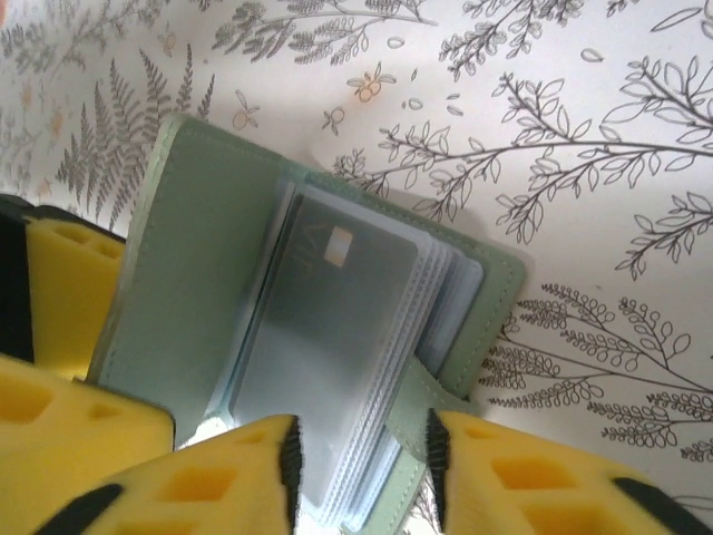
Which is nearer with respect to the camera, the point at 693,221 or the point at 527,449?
the point at 527,449

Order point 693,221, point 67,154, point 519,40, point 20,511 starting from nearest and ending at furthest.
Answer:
point 20,511, point 693,221, point 519,40, point 67,154

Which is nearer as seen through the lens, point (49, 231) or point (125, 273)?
point (125, 273)

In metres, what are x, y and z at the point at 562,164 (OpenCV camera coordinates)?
(0.053, -0.027, 0.114)

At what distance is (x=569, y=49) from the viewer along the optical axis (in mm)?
114

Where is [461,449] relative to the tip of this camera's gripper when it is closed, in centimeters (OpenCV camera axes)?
(1.6, -0.4, -1.8)

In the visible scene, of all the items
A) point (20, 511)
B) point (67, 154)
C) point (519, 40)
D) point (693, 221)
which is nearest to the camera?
point (20, 511)

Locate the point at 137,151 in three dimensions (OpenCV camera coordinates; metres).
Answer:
(-0.117, -0.061, 0.228)

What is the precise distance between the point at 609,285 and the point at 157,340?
0.395 ft

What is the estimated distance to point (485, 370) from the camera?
123 mm

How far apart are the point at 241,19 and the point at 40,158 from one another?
0.665 ft

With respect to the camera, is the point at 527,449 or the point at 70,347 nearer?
the point at 527,449

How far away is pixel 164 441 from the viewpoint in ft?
0.308

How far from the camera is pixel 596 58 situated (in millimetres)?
111

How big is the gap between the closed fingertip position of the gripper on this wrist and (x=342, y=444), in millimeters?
46

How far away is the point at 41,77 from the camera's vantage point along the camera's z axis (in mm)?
299

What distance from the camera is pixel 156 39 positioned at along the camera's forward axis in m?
0.223

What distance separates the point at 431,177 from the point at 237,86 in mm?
104

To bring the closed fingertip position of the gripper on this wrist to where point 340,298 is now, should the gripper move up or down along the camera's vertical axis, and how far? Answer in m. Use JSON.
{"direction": "up", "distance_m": 0.026}

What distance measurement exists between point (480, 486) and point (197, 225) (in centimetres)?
9.3

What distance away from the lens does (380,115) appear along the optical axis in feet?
0.479

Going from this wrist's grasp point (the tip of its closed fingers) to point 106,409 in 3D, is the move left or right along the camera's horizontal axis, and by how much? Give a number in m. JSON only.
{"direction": "left", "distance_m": 0.051}

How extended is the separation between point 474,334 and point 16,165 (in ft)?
1.181

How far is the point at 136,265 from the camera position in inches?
4.14

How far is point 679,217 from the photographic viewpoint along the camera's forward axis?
100 millimetres

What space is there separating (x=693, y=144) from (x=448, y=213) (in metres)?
0.061

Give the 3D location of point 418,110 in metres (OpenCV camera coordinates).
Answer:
(0.019, -0.050, 0.138)
